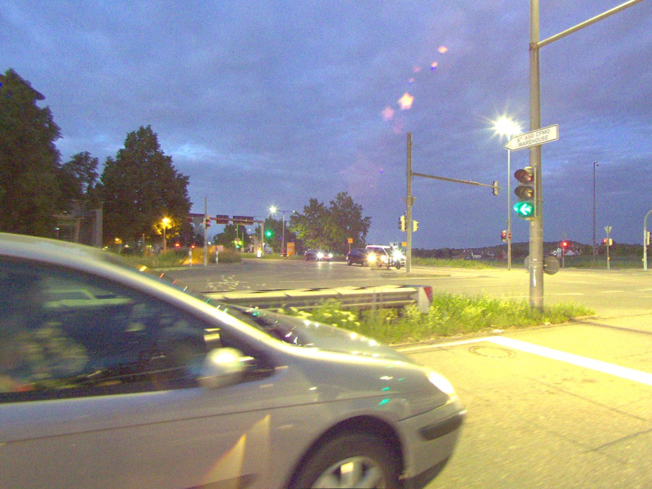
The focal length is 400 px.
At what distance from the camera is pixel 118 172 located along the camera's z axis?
39750mm

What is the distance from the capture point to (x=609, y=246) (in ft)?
122

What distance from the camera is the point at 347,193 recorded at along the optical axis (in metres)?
71.9

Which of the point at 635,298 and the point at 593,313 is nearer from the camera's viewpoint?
the point at 593,313

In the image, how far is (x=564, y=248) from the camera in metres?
46.4

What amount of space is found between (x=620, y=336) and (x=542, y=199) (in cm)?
350

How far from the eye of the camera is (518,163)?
9632 mm

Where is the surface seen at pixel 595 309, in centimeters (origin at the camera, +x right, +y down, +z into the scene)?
(714, 166, 1028)

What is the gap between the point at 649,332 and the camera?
7.42m

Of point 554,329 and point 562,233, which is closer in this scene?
point 554,329

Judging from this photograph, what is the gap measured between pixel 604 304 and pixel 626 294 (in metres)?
4.38

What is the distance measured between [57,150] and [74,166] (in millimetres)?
2042

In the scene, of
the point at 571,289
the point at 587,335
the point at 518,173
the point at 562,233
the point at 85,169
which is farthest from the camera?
the point at 562,233

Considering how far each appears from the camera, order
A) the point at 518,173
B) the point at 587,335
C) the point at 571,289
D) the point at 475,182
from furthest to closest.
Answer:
the point at 475,182 > the point at 571,289 > the point at 518,173 > the point at 587,335

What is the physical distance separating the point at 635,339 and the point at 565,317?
1734 mm

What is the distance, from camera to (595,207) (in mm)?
48115

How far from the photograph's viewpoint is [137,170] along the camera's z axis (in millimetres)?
38892

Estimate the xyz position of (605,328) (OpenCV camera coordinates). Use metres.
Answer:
(5.60, 1.61, 7.76)

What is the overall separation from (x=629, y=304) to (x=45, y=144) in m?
33.9

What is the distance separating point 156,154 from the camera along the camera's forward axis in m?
42.5

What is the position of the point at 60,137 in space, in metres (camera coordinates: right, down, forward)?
(-19.12, -7.46, 30.04)

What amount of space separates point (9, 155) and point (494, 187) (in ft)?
105

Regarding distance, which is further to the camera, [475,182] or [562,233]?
[562,233]
